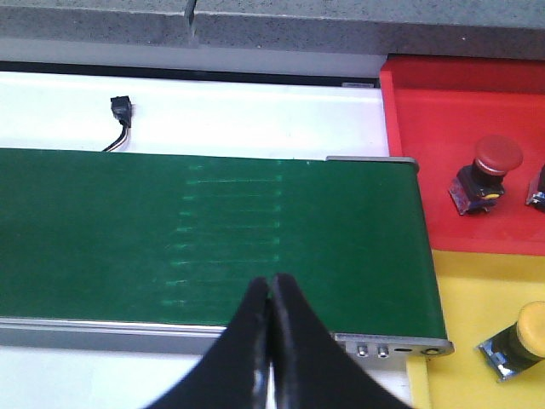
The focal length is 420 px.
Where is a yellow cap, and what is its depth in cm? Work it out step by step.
Location: (530, 325)
Endpoints: (530, 302), (530, 352)
Apparent span = 352 - 302 = 50 px
True span: about 3.2 cm
Distance = focal length * true span / apparent span = 420 * 3.2 / 50 = 26.9 cm
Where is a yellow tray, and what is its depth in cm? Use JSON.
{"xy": [485, 289], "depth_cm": 36.4}
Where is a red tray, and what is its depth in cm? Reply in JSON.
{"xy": [444, 102], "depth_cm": 49.2}
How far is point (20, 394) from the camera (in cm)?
32.2
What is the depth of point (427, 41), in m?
0.445
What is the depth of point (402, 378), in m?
0.325
